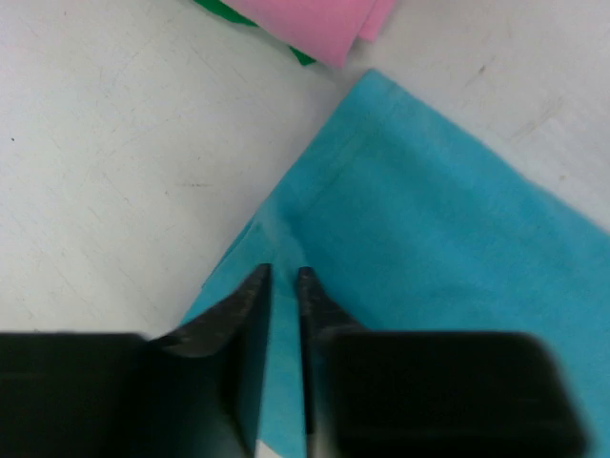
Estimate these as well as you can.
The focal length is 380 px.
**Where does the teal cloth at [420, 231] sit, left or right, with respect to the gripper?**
I'm going with right.

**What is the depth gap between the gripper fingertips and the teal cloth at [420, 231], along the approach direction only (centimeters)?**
Approximately 2.6 centimeters.

